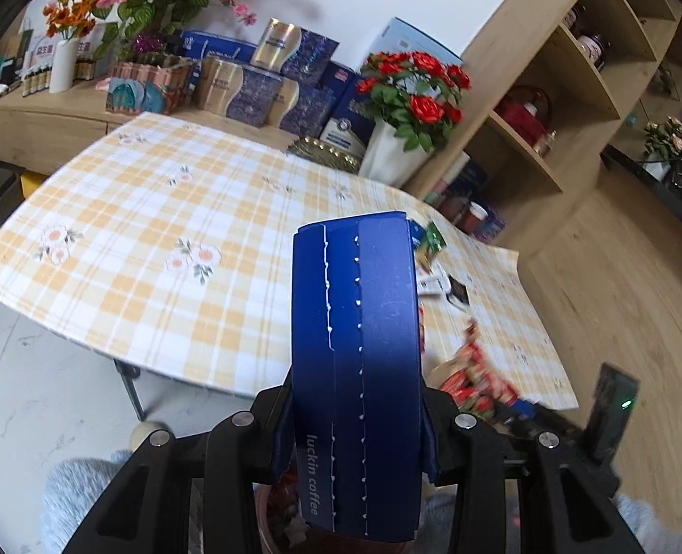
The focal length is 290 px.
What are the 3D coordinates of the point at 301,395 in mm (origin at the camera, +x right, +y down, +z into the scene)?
(-14, 39, 91)

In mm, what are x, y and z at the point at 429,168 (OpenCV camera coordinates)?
(244, -303, 742)

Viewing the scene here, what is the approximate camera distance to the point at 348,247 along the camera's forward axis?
0.097m

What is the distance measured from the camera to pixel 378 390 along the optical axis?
0.272ft

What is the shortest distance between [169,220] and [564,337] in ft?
3.426

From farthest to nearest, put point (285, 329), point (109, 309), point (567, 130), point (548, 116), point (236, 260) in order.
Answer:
point (548, 116) → point (567, 130) → point (236, 260) → point (285, 329) → point (109, 309)

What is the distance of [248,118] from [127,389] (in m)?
0.747

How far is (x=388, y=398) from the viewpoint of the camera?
0.267 feet

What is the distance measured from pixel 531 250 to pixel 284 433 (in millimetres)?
1089

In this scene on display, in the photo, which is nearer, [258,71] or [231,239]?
[231,239]

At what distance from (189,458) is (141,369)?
199 millimetres

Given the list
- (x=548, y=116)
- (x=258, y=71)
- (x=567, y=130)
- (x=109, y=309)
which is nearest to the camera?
(x=109, y=309)

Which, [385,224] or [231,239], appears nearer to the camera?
[385,224]

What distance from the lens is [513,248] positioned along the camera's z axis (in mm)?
896

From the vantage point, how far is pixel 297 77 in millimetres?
687

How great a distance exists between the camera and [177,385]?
0.624m

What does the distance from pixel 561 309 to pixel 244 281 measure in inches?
37.04

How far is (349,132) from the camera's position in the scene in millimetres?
876

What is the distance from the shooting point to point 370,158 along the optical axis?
0.740 m

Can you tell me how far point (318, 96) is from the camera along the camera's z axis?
73.6 cm

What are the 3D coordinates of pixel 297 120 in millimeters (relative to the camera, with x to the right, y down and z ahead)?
(-136, -481, 794)

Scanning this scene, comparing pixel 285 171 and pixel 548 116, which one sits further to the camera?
pixel 548 116

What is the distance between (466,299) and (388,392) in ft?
1.633
